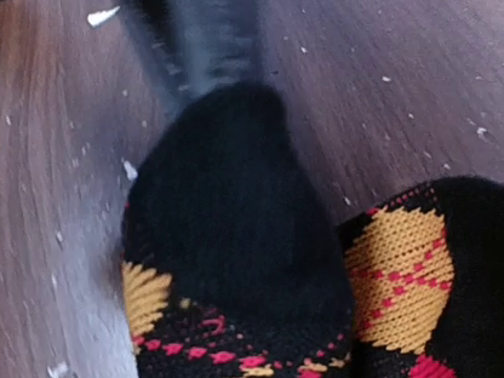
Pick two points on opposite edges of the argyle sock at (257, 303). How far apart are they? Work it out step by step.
Actual size ≈ 3.9 cm
Edges: (131, 329), (347, 286)
Apparent size = √((347 - 131)² + (329 - 286)²) = 220 px
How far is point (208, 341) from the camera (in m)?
0.066
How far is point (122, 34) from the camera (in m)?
0.174
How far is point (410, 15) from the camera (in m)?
0.143
